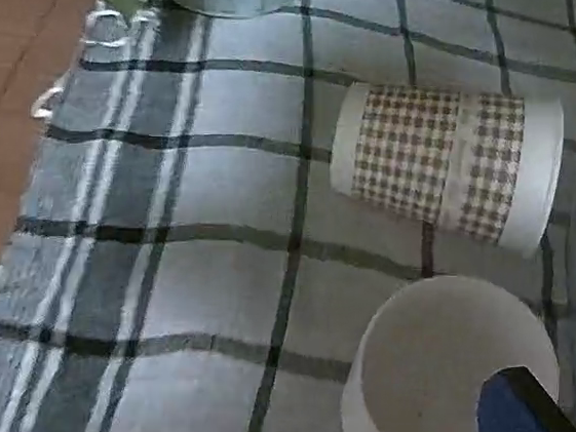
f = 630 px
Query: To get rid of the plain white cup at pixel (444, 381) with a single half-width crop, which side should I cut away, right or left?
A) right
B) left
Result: A) right
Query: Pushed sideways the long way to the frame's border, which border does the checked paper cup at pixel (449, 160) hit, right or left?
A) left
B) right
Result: A) left
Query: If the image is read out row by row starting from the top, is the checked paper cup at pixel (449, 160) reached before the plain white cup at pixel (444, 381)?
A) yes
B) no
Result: A) yes
